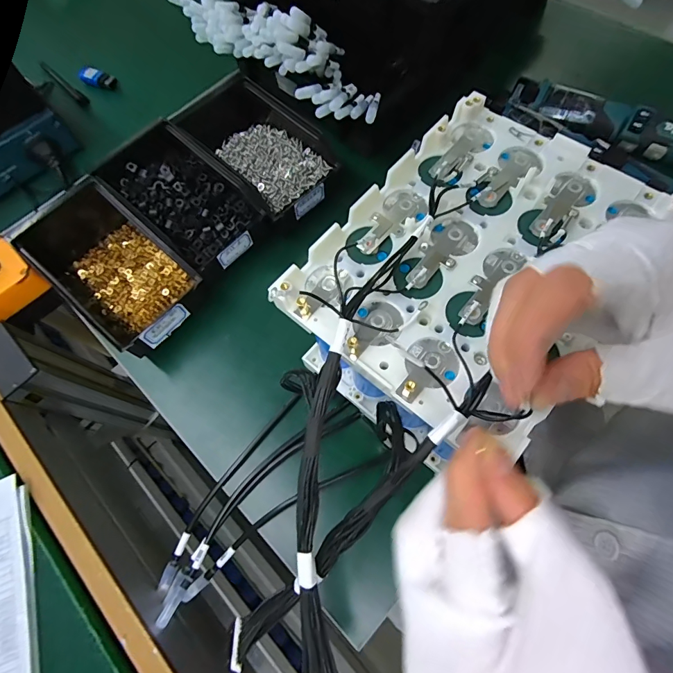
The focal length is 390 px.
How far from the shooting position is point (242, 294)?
18.24 inches

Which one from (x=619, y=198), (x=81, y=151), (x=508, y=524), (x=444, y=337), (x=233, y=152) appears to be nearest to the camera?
(x=508, y=524)

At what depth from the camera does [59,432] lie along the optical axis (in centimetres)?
41.5

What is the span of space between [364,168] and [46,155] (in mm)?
401

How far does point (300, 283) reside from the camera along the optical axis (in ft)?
0.865

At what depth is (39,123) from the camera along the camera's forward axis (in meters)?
0.483

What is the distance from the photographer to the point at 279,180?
1.436 feet

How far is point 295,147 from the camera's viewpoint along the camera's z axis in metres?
0.450

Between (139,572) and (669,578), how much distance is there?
396 mm

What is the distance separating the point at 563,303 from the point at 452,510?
9.1cm

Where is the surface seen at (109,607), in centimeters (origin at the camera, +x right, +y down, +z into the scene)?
(-17.3, 20.6, 29.7)

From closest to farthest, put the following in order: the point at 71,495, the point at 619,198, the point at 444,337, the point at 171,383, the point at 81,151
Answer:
the point at 444,337
the point at 619,198
the point at 71,495
the point at 171,383
the point at 81,151

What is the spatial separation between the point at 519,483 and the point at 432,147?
0.245 m

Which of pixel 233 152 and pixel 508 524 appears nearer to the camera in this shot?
pixel 508 524

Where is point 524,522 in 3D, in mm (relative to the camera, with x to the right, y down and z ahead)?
(76, 75, 157)

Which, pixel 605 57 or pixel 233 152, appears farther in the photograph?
pixel 605 57

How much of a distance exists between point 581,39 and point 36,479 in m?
0.827

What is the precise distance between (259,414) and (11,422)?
0.737ft

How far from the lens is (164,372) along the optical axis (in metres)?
0.407

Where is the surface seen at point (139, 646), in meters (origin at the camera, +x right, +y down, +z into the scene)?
(-0.144, 0.228, 0.286)

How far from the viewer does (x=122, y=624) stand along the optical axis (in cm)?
29.2

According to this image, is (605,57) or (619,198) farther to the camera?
(605,57)

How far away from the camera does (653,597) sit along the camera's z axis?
0.245m
